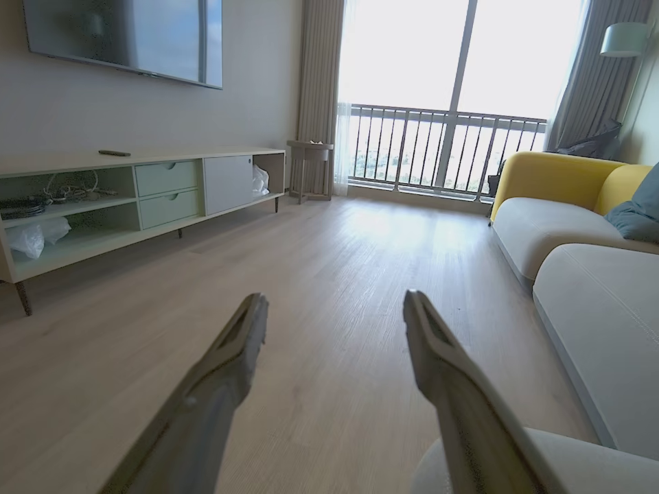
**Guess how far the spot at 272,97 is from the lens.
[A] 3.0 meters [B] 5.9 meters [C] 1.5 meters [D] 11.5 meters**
[A] 3.0 meters

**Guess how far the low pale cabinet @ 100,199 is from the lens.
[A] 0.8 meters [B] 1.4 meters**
[B] 1.4 meters

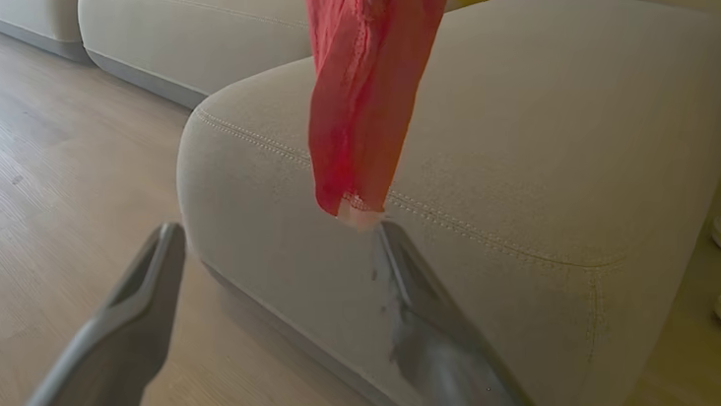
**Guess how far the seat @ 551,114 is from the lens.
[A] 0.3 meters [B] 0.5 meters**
[B] 0.5 meters

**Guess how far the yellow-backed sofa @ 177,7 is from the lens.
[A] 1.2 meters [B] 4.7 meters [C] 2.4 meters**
[A] 1.2 meters

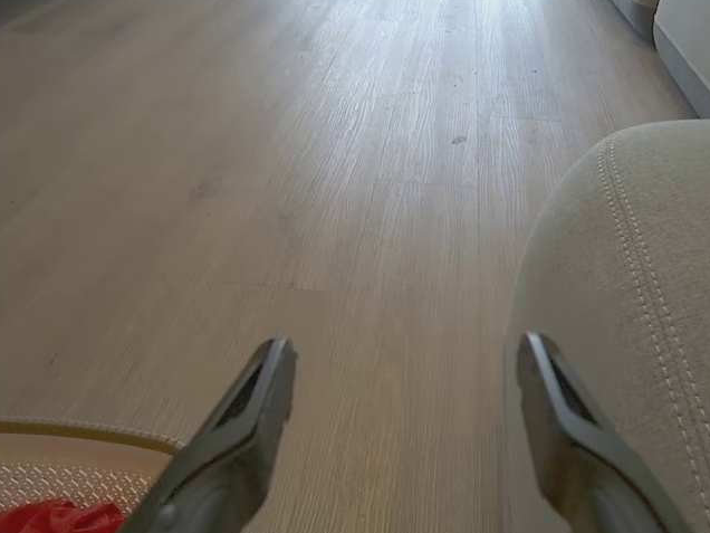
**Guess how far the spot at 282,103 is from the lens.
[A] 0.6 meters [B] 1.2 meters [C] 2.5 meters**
[B] 1.2 meters

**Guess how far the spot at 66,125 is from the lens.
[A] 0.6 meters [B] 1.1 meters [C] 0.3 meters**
[B] 1.1 meters

